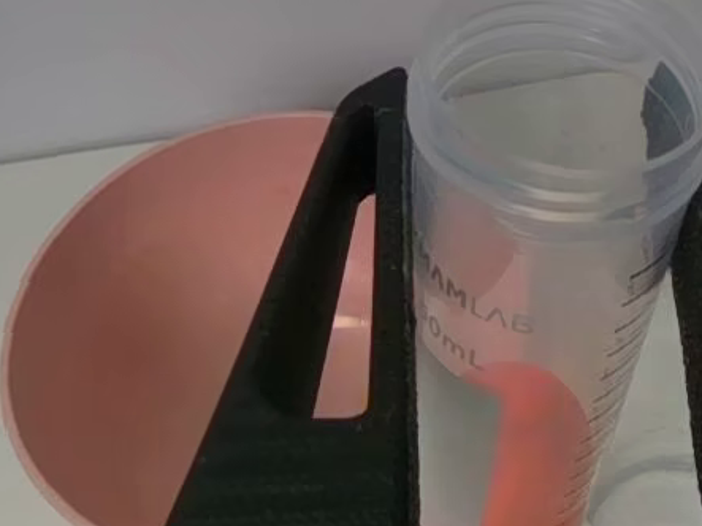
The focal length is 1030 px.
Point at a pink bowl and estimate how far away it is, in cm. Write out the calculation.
Position in the image: (127, 322)
Edges: (53, 502), (208, 129)
Apparent span = √((208 − 53)² + (502 − 129)²) = 404 px
Physical span ≈ 12.7 cm
Depth = focal length × physical span / apparent span = 1030 × 12.7 / 404 = 32.4 cm
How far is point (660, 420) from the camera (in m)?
0.34
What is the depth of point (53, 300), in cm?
31.9
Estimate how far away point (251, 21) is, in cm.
40.2
